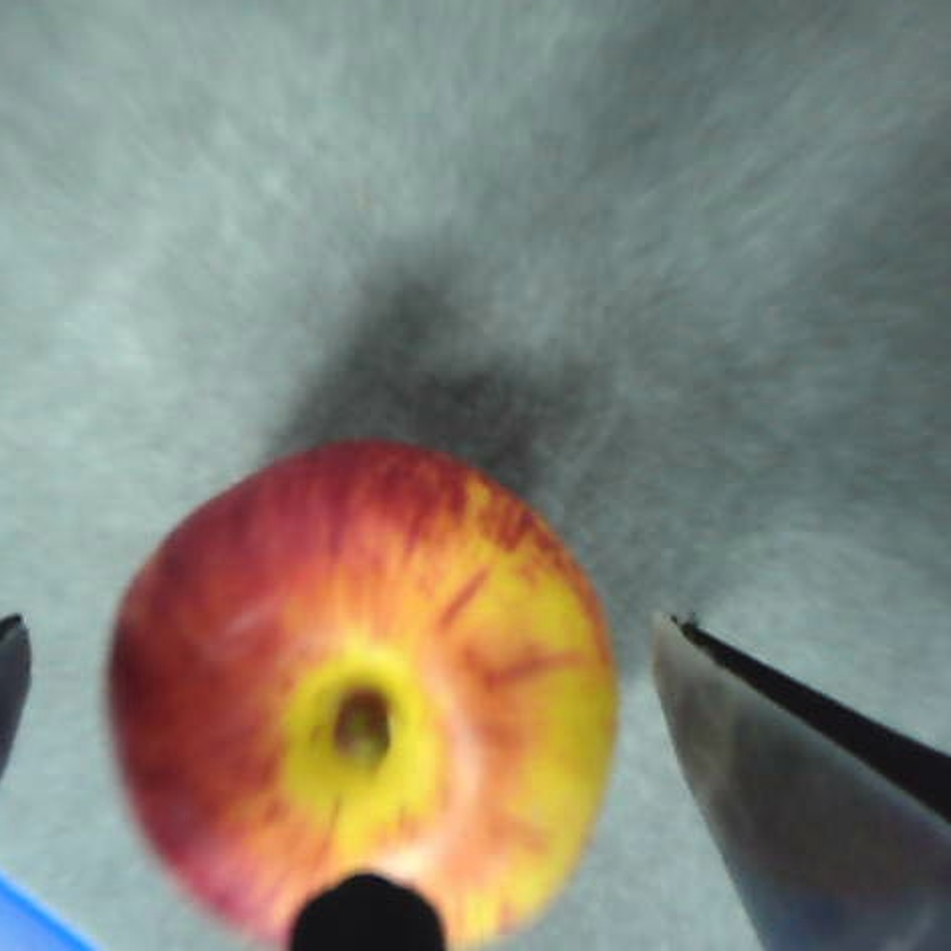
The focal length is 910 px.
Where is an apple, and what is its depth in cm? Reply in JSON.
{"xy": [363, 680], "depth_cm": 11.8}
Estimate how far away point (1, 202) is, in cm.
17.1
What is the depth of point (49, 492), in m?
0.184
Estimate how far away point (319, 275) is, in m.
0.166
